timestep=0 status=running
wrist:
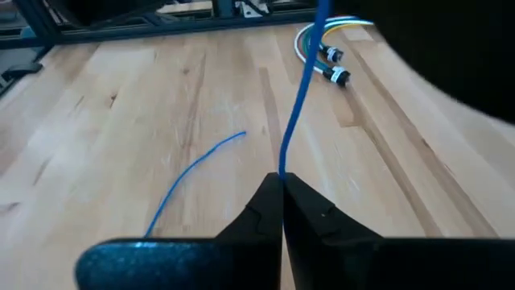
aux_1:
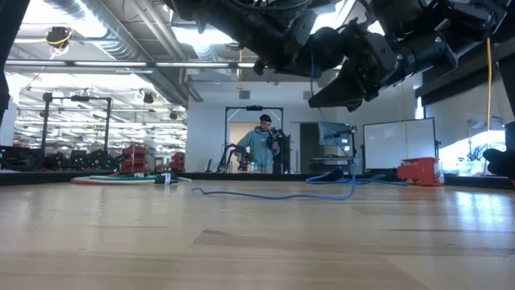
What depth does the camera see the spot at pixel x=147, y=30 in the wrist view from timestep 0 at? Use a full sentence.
The z-distance from the camera to the spot at pixel x=147, y=30 in the wrist view from timestep 0 is 52.9 cm.

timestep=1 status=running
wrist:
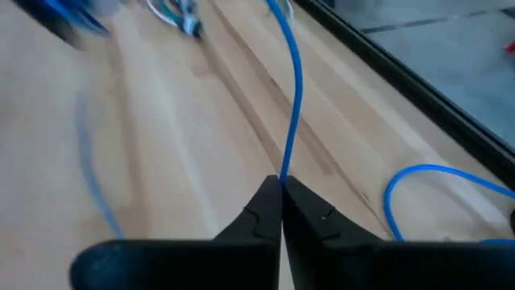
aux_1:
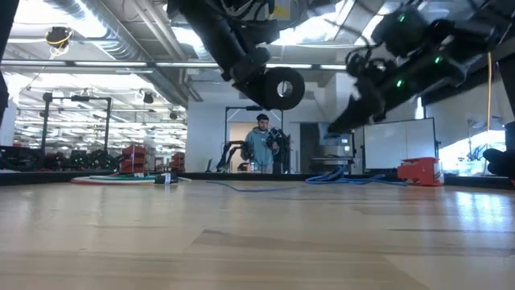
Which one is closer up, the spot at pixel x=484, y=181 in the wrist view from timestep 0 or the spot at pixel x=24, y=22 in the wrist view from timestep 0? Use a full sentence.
Between the spot at pixel x=484, y=181 in the wrist view from timestep 0 and the spot at pixel x=24, y=22 in the wrist view from timestep 0, the one closer to the camera is the spot at pixel x=484, y=181 in the wrist view from timestep 0.

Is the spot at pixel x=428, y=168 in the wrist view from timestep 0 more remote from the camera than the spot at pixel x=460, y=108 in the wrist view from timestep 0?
no

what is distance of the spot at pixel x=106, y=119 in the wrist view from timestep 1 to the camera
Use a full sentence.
The spot at pixel x=106, y=119 in the wrist view from timestep 1 lies at roughly 25.4 cm from the camera.

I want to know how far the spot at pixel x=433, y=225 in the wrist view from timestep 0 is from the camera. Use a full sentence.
The distance between the lens and the spot at pixel x=433, y=225 in the wrist view from timestep 0 is 22.7 cm.

